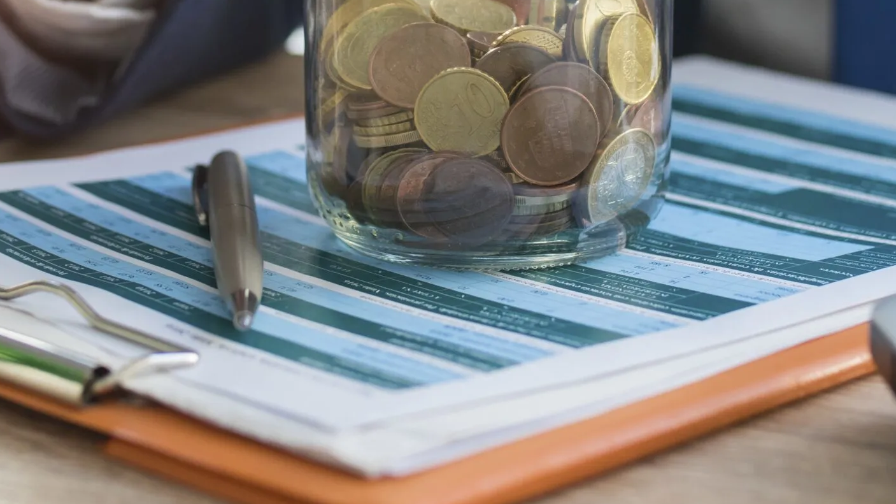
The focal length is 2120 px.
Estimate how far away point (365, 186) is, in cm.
44.4
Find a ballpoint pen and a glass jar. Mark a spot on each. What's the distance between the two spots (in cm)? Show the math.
Ballpoint pen: at (230, 232), depth: about 44.0 cm
Glass jar: at (488, 39), depth: about 43.5 cm
Gap across the image: about 6.7 cm
Depth gap = 44.0 - 43.5 = 0.5 cm
Straight-line distance = sqrt(gap across the image^2 + depth gap^2) = sqrt(6.7^2 + 0.5^2) = 6.7 cm
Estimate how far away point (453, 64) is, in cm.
43.2
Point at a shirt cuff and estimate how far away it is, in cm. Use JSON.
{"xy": [81, 18], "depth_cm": 60.6}
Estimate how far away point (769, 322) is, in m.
0.413
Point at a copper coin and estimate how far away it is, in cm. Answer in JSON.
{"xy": [457, 200], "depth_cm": 43.4}
